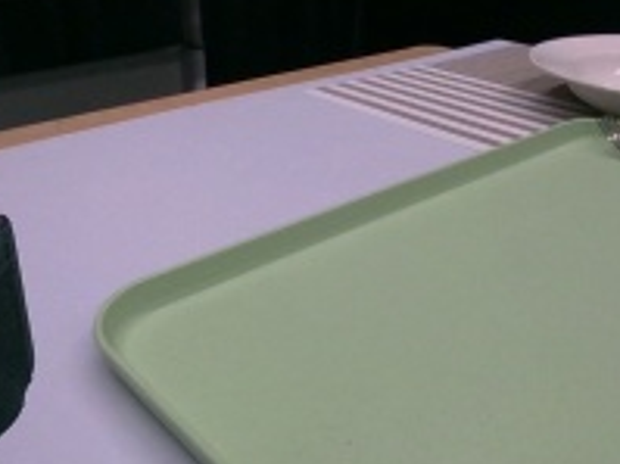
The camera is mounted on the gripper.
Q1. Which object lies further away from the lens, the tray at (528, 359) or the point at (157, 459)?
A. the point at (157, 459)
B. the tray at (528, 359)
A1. B

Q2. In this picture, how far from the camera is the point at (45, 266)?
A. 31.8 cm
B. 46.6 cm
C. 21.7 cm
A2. A

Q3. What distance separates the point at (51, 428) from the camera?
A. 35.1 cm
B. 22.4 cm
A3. B

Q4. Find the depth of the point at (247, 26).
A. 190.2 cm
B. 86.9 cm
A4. A

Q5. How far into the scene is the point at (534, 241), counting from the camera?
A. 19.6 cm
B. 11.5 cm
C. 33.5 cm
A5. C

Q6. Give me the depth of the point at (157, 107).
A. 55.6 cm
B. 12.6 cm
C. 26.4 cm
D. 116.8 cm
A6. A

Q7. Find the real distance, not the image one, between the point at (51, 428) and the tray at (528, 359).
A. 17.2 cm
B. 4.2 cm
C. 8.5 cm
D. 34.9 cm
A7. A

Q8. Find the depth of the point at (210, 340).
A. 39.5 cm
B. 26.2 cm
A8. B

